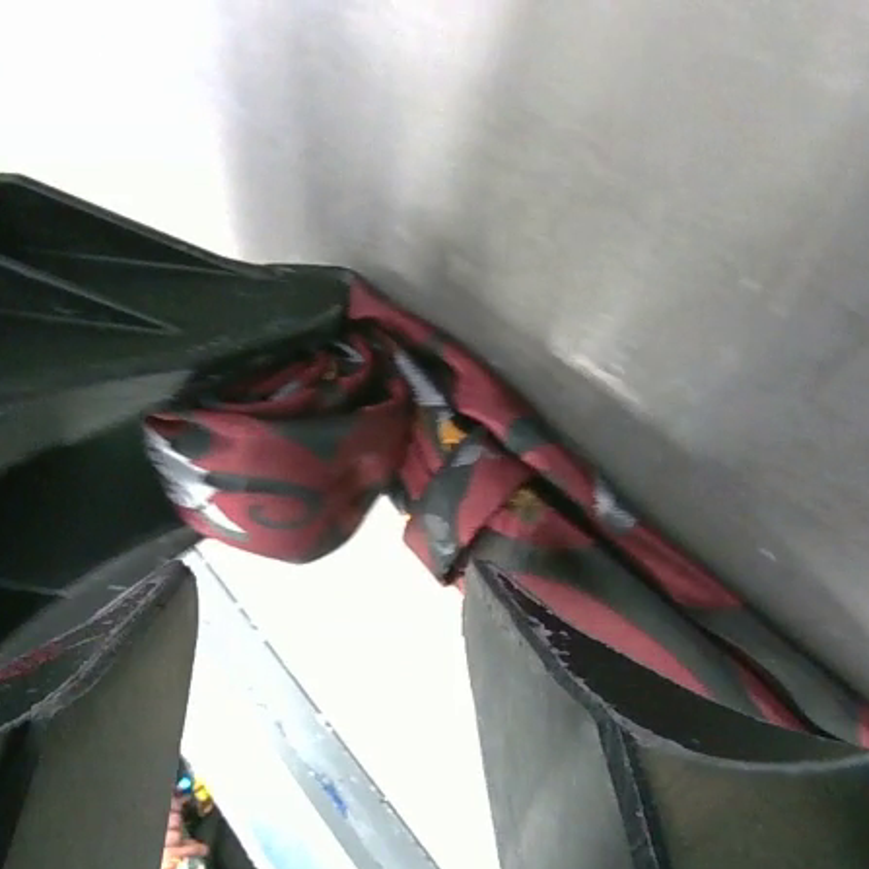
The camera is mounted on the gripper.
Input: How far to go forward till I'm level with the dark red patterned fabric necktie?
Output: 1.8cm
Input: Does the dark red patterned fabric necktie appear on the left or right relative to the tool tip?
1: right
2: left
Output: 2
